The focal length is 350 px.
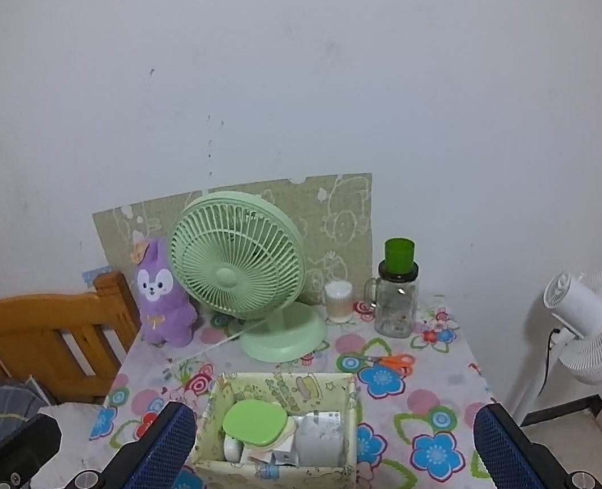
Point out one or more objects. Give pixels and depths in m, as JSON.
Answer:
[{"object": "green-lidded container", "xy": [255, 420], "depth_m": 0.433}, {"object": "green desk fan", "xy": [246, 269], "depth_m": 0.484}, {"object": "cotton-swab jar", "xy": [340, 301], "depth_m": 0.678}, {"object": "purple plush rabbit", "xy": [161, 295], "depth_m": 0.660}, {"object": "pale green patterned storage box", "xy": [280, 479], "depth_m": 0.324}, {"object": "white floor fan", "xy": [597, 326], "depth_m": 0.555}]

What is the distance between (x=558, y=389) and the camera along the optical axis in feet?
3.205

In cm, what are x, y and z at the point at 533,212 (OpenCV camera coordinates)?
(52.7, -9.7, 67.4)

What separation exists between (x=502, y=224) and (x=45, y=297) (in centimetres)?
113.7

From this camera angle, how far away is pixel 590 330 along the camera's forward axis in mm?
567

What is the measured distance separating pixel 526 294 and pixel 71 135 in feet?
3.751

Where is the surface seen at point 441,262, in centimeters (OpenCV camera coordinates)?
(31.2, 3.4, 73.6)

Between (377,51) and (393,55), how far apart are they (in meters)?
0.029

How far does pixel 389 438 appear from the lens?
0.438 m

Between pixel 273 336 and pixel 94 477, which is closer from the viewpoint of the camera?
pixel 94 477

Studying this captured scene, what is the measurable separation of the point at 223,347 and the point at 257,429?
0.906 ft

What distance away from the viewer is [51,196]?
25.82 inches

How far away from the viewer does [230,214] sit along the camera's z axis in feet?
1.521

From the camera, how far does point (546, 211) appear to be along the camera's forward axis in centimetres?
67.1

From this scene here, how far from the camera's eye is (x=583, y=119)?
1.855 feet

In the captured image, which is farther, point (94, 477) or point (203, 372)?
point (203, 372)

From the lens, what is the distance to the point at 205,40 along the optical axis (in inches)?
21.35

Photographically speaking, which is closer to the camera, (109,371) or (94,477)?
(94,477)
